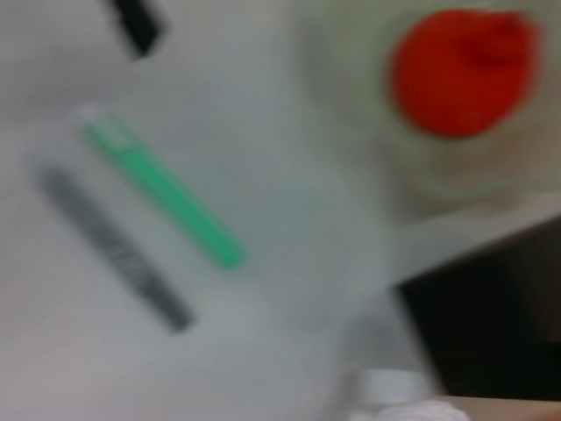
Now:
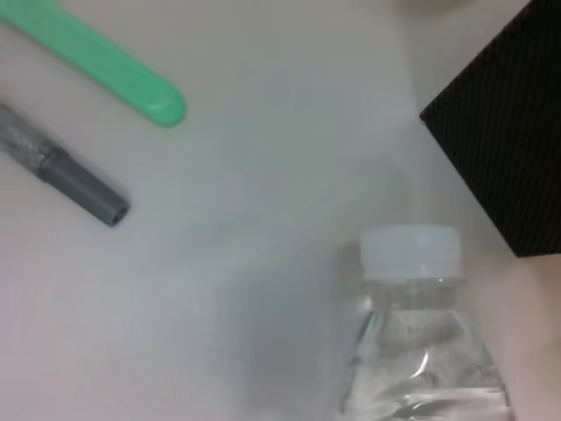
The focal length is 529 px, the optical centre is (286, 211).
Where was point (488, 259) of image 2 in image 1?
[436, 396]
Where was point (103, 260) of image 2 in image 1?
[174, 359]
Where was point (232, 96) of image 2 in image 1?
[278, 253]
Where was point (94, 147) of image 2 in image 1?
[180, 276]
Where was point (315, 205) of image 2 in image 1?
[324, 339]
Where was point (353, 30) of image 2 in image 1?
[363, 222]
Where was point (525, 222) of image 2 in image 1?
[463, 375]
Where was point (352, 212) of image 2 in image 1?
[349, 348]
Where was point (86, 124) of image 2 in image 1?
[177, 259]
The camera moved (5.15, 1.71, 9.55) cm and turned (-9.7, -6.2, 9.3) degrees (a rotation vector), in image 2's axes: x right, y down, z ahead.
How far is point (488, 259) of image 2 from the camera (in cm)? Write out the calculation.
Match in image 1: (436, 396)
Lens distortion: small
Corrected for the turn = (436, 396) rotated by (9.7, 6.2, -9.3) degrees = (514, 275)
Parallax in x = 514 − 488 = 26 px
Pixels from centre = 514 − 286 = 228 px
Depth = (focal length × move right − pixels from centre × move ahead) ÷ parallax = (529 × 5.15 − 228 × 9.55) ÷ 26 = (2724.35 − 2177.4) ÷ 26 = 546.95 ÷ 26 = 21.0 cm
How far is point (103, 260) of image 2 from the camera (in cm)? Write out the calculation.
Match in image 1: (174, 359)
Lens distortion: small
Corrected for the turn = (174, 359) rotated by (9.7, 6.2, -9.3) degrees = (252, 276)
Parallax in x = 252 − 103 = 149 px
Pixels from centre = 252 − 286 = -34 px
Depth = (focal length × move right − pixels from centre × move ahead) ÷ parallax = (529 × 5.15 − (-34) × 9.55) ÷ 149 = (2724.35 − (-324.7)) ÷ 149 = 3049.05 ÷ 149 = 20.5 cm
